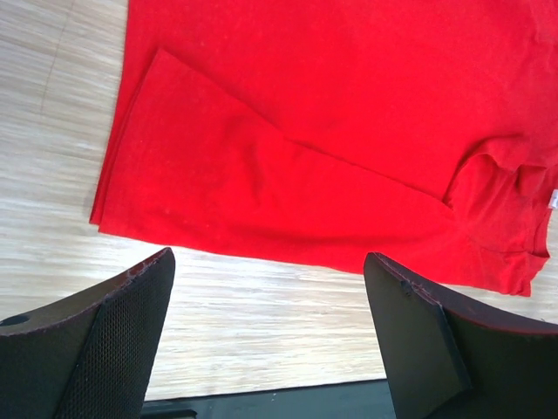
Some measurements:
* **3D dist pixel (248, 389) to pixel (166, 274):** 275 mm
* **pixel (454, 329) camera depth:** 76 mm
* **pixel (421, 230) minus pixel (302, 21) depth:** 112 mm
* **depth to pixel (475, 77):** 388 mm
